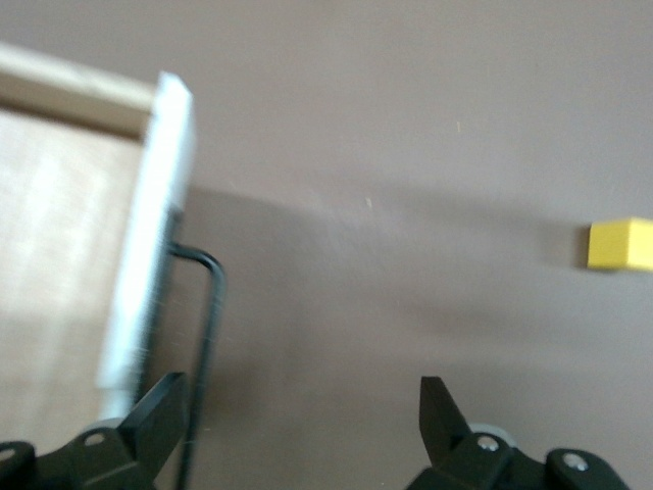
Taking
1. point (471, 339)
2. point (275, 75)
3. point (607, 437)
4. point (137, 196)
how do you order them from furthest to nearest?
point (607, 437), point (471, 339), point (275, 75), point (137, 196)

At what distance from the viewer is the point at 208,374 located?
0.35 m

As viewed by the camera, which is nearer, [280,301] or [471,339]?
[280,301]

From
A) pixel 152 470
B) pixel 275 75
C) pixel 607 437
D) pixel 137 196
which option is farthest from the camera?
pixel 607 437

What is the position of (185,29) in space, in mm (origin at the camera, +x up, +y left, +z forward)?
(205, 134, 365)

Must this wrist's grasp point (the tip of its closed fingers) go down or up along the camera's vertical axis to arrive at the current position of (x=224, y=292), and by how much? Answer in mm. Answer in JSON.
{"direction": "up", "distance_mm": 23}

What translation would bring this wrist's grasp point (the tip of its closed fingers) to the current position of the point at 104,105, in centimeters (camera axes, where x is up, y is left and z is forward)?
(14.5, 11.9, 6.1)

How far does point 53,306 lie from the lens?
323 mm

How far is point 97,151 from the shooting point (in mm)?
337

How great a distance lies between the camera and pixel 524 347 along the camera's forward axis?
425 millimetres

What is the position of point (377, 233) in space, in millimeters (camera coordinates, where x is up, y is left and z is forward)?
(16, -47, 394)

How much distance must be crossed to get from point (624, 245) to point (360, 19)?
0.36 meters

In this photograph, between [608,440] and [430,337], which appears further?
[608,440]

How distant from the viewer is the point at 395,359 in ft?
1.28

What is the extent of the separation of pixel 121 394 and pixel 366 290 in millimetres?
246

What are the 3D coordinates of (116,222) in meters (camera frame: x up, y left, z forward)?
(0.023, 0.183, 0.337)

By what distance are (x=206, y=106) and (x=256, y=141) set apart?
0.180 ft

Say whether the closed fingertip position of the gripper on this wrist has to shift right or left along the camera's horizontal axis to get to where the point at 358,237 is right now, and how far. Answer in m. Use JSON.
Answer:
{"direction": "right", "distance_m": 0.039}

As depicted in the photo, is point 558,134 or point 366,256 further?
point 558,134

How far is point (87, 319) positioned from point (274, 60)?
28.9cm

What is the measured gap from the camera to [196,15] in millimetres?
368

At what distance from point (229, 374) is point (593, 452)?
1.340 feet

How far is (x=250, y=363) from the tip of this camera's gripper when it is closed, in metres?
0.21

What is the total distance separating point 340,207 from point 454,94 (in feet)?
0.59

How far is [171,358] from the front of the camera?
343 millimetres

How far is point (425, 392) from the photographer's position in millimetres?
140

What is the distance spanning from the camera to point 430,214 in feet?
1.34
